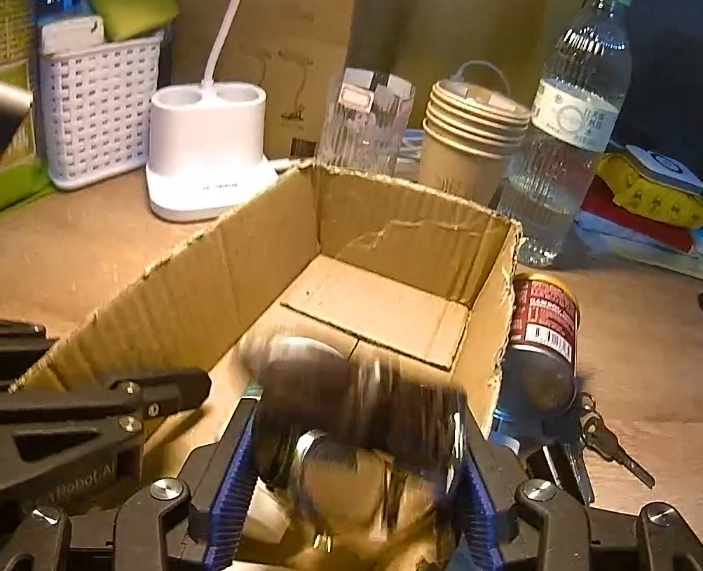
- Depth estimate for point 174,0, please.
A. 27.8 cm
B. 14.0 cm
C. 19.8 cm
- A.
- Between point 506,164 and point 561,476, what's closest to the camera?
A. point 561,476
B. point 506,164
- A.
- Identify the one closer to the camera: point 158,225 or point 339,543.
A. point 158,225
B. point 339,543
- B.
- From this vantage point, how far off is point 504,397?
A. 5.1 cm
B. 10.2 cm
C. 20.3 cm
- C.
- How much distance separates the camera from point 289,255?
A. 24.8 cm
B. 42.0 cm
- A.
